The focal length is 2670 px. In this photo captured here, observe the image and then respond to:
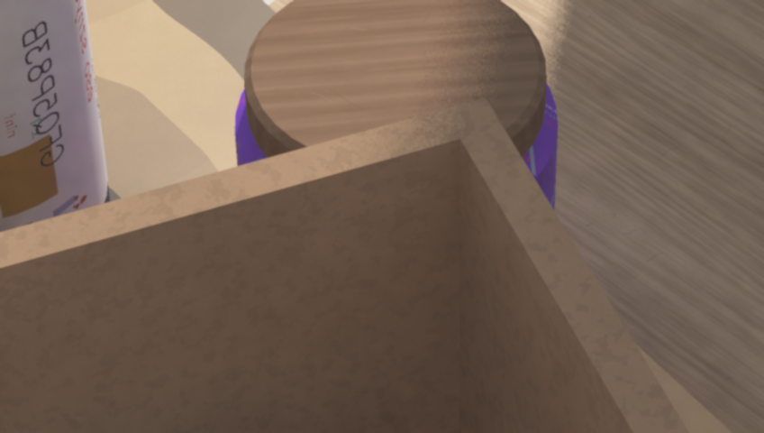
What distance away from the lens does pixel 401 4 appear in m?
0.735

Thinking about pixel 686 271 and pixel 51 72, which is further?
pixel 686 271

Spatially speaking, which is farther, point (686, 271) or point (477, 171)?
point (686, 271)

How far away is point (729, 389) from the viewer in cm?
80.3

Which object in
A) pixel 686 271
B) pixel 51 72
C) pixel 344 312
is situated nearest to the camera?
pixel 344 312

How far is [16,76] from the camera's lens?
2.409 ft

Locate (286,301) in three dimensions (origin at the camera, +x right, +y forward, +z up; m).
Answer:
(-0.023, 0.650, -0.021)

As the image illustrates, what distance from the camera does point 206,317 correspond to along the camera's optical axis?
0.643 meters

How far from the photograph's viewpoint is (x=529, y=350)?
2.056 ft

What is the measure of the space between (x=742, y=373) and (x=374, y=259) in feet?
0.638

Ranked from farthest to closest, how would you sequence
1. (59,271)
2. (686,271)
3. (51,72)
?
(686,271)
(51,72)
(59,271)

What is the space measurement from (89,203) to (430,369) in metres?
0.149

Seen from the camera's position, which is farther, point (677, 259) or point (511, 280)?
point (677, 259)

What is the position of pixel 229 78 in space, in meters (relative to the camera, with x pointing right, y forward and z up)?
(-0.052, 0.902, 0.047)

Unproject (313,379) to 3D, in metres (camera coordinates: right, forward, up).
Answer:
(-0.017, 0.673, -0.041)

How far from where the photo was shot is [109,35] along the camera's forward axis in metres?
0.918

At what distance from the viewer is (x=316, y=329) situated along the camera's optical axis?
66.1 cm

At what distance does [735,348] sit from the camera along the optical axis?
0.814 meters

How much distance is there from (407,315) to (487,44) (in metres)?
0.091

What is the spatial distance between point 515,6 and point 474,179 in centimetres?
30.3

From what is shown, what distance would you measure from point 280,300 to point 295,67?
91 mm

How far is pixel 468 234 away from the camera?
649mm

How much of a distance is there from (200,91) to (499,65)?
203 mm
